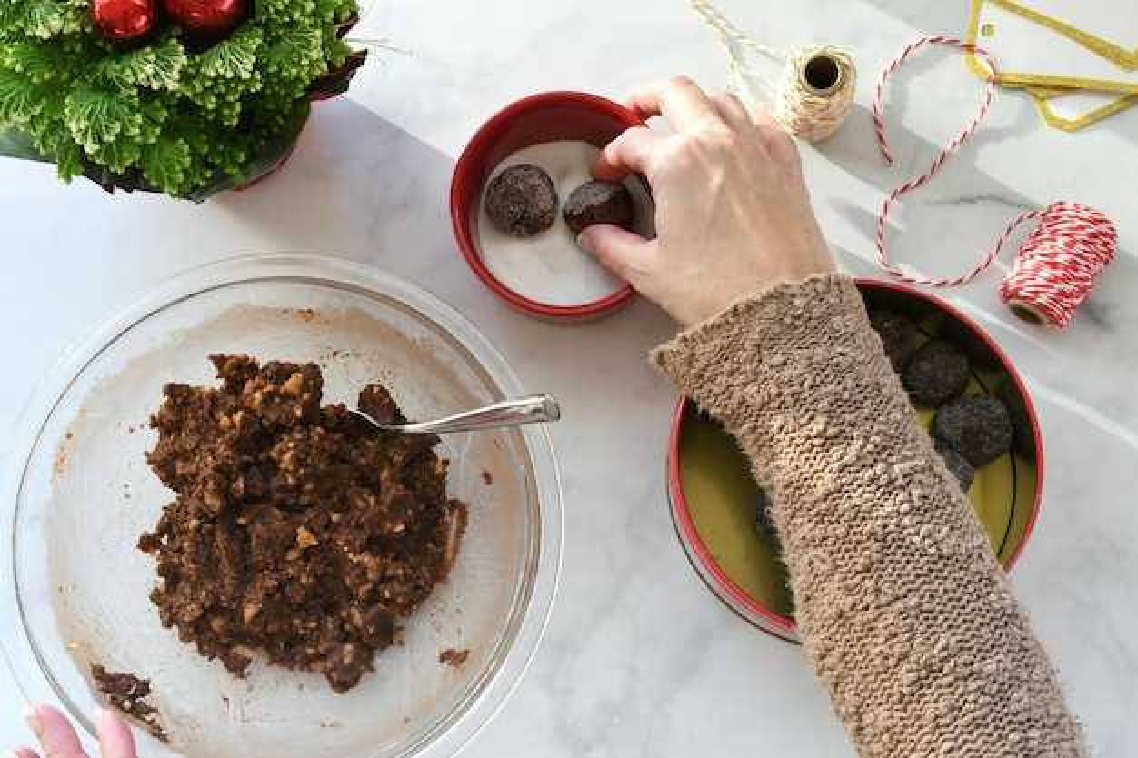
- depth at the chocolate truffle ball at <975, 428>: 685 mm.
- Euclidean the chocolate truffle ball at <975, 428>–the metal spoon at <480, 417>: 200 mm.
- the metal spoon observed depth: 659 mm.
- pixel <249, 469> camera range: 661 mm.
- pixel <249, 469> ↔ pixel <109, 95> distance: 152 mm.
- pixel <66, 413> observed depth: 697 mm.
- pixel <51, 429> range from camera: 696 mm.
